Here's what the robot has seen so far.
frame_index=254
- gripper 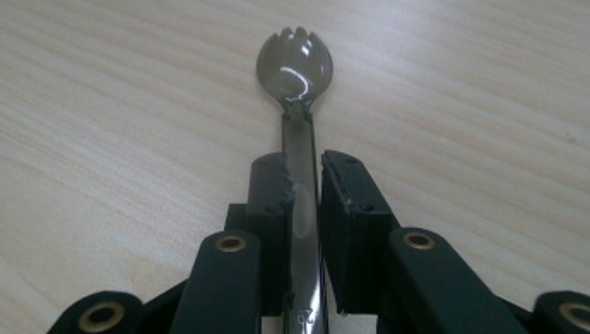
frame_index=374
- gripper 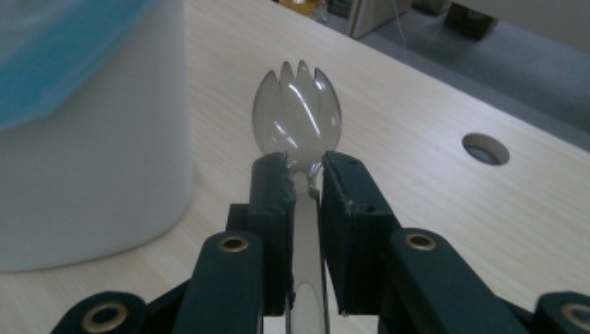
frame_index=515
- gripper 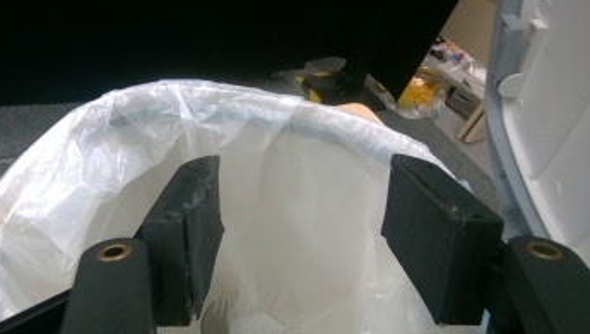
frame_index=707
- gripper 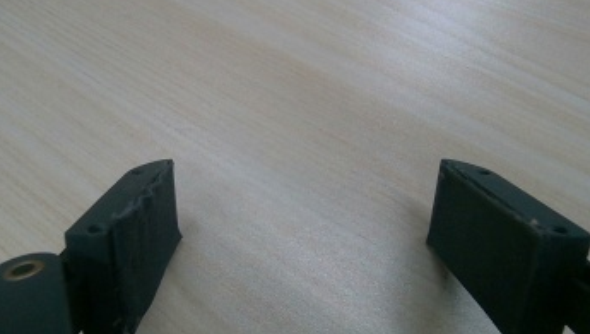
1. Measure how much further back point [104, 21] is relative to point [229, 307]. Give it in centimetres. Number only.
4.5
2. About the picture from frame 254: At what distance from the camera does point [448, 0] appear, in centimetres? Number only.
19.2
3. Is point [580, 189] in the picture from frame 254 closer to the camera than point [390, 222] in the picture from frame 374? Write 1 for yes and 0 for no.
0
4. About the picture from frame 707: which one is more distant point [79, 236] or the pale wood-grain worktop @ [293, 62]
pale wood-grain worktop @ [293, 62]
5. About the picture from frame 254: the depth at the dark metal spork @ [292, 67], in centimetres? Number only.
14.2
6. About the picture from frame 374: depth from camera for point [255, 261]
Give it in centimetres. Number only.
6.4
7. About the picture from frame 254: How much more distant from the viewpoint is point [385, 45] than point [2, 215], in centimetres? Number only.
5.8
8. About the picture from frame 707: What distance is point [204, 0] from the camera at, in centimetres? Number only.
15.4
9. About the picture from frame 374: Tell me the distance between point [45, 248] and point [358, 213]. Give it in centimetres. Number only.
24.2
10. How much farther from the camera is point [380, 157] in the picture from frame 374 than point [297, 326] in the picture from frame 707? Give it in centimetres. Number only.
27.7
